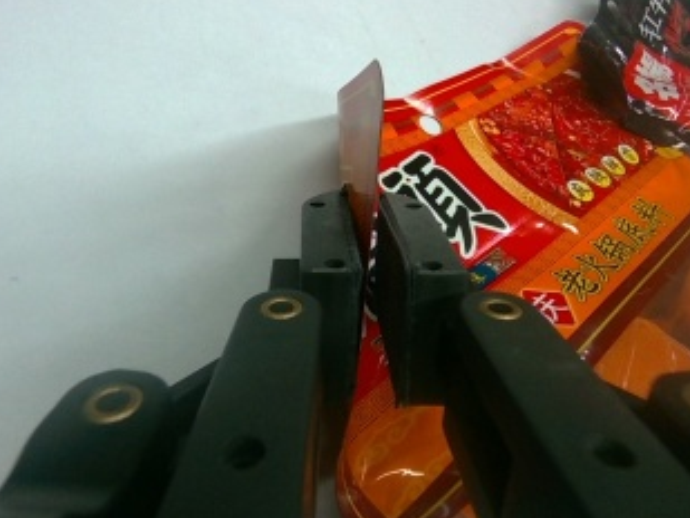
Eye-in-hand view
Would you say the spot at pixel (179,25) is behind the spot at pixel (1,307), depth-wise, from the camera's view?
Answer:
Yes.
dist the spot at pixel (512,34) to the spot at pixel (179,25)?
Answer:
Approx. 0.128 m.
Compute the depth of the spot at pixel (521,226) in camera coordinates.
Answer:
Approx. 0.132 m.
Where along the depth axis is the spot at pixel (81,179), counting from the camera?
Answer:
Approx. 0.102 m.
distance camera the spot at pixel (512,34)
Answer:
Approx. 0.191 m.
